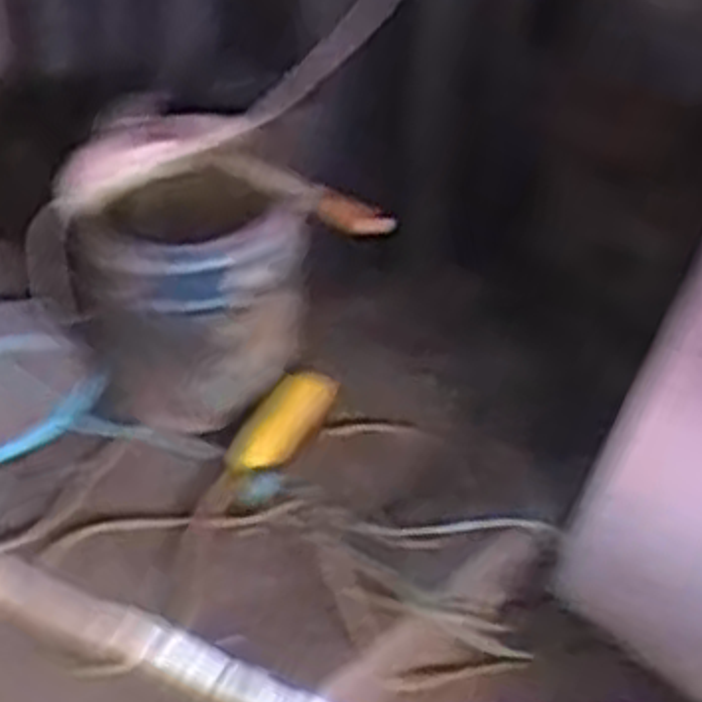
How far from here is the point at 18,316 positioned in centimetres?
164.3

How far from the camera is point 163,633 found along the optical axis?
1.150 ft

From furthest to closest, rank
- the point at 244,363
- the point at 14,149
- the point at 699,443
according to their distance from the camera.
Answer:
the point at 14,149
the point at 244,363
the point at 699,443

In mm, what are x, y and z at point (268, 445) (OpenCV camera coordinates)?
(-115, 131, 1732)

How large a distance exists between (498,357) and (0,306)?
2.196 ft

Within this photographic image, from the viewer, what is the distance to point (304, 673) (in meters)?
1.557

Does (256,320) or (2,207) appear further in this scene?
(2,207)

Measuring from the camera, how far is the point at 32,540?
147.7cm

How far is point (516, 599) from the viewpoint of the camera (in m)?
1.569

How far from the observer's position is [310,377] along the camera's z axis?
5.413ft

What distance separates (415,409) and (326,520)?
23.9cm

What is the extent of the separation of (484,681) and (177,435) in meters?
0.539

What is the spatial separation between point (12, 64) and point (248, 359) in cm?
55.1

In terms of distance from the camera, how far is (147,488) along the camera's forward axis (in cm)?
174.9

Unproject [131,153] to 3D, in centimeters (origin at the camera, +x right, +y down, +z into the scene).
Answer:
(-31.3, -28.0, 178.9)

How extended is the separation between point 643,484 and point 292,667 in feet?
1.593

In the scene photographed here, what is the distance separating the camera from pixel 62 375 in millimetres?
1686

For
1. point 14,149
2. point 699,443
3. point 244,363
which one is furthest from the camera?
point 14,149

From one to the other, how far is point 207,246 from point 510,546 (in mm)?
520

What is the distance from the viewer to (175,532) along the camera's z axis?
150.8 cm

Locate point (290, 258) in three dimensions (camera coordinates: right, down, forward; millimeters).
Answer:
(-75, -112, 1544)

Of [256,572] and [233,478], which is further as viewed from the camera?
[233,478]

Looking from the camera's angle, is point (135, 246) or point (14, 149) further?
point (14, 149)
